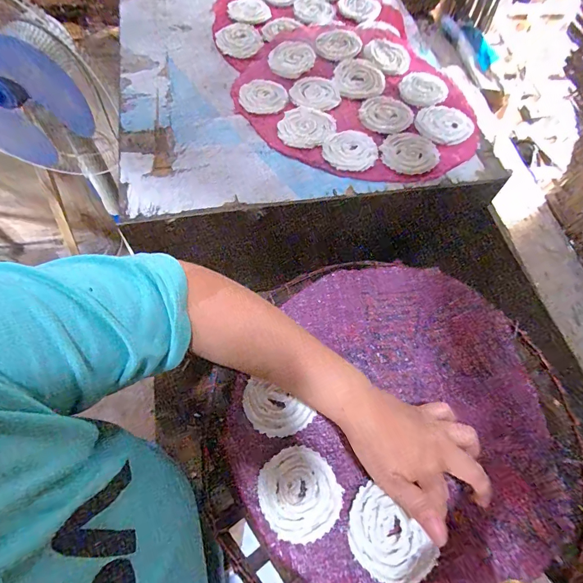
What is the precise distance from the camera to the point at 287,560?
318 millimetres

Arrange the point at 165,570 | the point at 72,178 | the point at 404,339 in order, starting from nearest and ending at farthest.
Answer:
the point at 165,570 → the point at 404,339 → the point at 72,178

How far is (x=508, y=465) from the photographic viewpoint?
1.202ft

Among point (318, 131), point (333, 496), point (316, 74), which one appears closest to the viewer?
point (333, 496)

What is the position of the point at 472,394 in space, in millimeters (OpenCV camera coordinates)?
(198, 113, 399)

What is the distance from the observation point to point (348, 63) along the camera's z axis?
582 mm

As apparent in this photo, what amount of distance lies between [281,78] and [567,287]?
571mm

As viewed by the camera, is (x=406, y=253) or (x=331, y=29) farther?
(x=331, y=29)

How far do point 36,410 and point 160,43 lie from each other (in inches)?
24.54

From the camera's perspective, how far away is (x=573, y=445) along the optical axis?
37.2cm

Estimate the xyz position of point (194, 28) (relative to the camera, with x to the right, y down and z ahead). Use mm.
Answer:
(-167, -450, 624)

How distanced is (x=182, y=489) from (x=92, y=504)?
0.112m

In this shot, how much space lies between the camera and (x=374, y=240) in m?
0.470

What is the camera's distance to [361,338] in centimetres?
42.2

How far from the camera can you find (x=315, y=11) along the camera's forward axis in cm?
65.5

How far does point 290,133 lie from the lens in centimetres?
51.8

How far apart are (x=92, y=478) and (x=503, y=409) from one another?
15.29 inches

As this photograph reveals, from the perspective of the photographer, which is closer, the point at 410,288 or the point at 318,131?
the point at 410,288

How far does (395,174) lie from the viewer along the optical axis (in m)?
0.496

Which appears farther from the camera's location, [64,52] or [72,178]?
[72,178]

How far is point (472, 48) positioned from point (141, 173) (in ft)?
2.779

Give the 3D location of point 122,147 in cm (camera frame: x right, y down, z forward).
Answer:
(-22.7, -19.3, 48.8)

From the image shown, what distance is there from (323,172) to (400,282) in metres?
0.180
